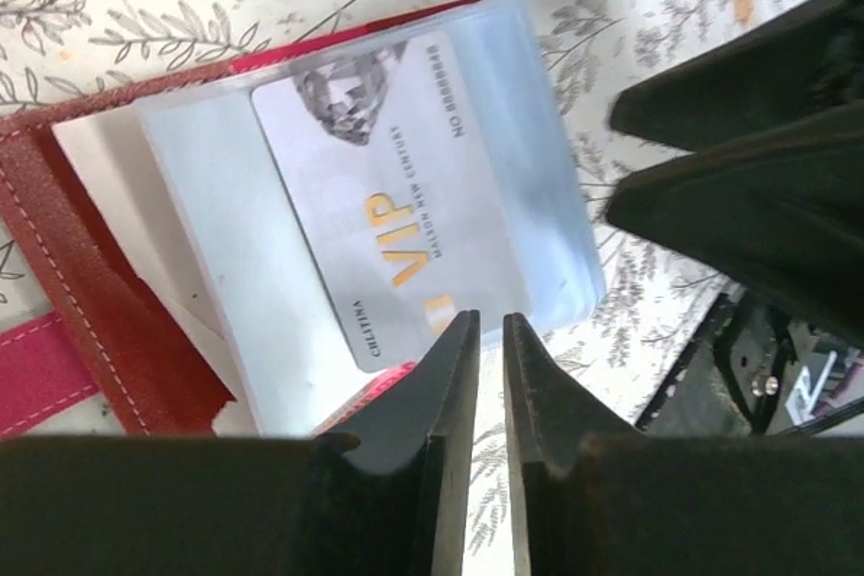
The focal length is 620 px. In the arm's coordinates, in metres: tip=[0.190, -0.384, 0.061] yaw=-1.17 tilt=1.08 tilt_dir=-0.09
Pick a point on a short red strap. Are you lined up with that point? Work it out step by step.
Short red strap: at (18, 378)
Where the gripper would land if lowered vertically: (398, 310)
Gap right in the image: about -0.087 m
Gap up in the image: about -0.011 m
Image right, in the arm's axes = (cos(yaw), sin(yaw)) = (cos(-1.17), sin(-1.17)) = (0.390, -0.921)
Image up, in the arm's axes = (-sin(yaw), cos(yaw)) = (0.921, 0.390)
Move = gap right * image right + gap up * image up = -0.087 * (0.390, -0.921) + (-0.011) * (0.921, 0.390) = (-0.044, 0.076) m
Target = tip + move = (0.190, -0.384) + (-0.044, 0.076) = (0.146, -0.308) m
Length of the move = sqrt((-0.044)^2 + 0.076^2) = 0.088 m
Lined up (within 0.02 m)? 0.088 >= 0.02, so no
